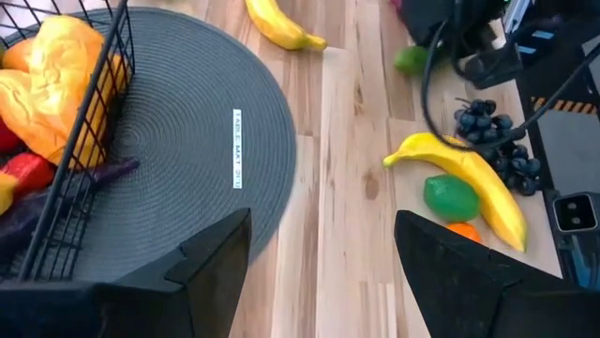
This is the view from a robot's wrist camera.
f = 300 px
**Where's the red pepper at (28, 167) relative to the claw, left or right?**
Should be left.

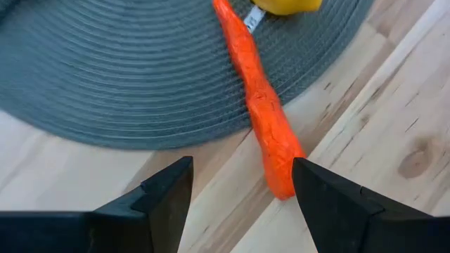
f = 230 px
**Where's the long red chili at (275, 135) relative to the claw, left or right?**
Should be right.

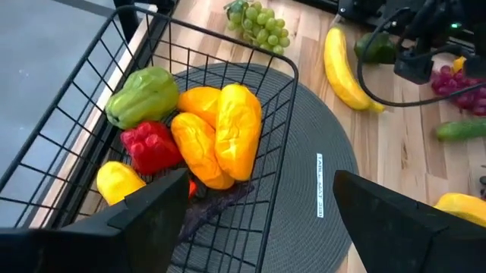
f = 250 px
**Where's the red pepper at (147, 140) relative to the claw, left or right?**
Should be left.

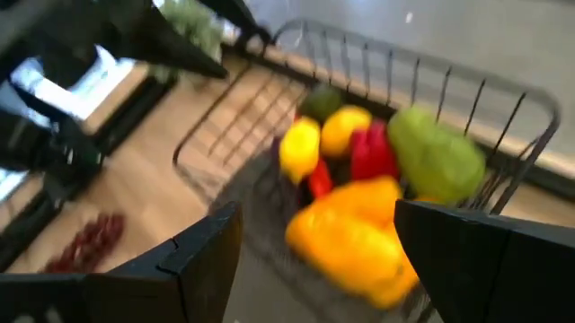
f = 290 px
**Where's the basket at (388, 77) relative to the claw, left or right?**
Should be right.

